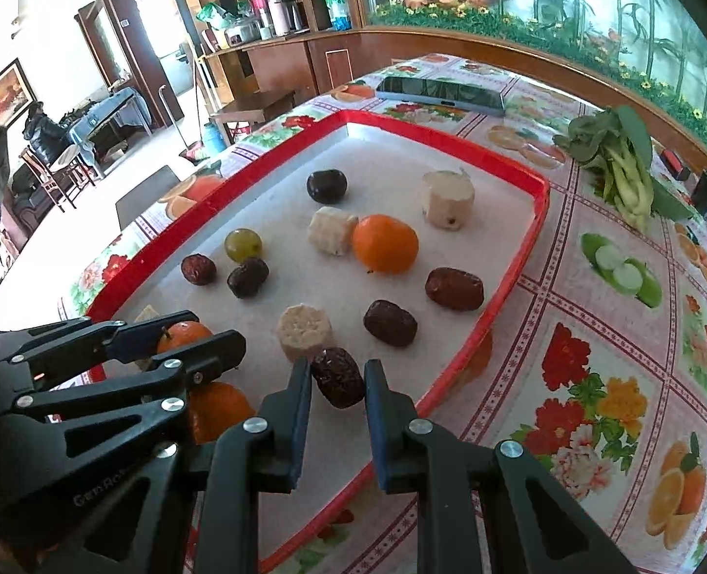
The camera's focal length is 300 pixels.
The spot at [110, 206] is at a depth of 1821 mm.
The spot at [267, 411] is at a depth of 83 mm.
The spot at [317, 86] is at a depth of 1179 mm.
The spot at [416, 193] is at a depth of 212 mm.
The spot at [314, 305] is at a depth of 168 mm.
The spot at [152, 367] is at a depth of 94 mm.
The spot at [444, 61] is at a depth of 418 mm.
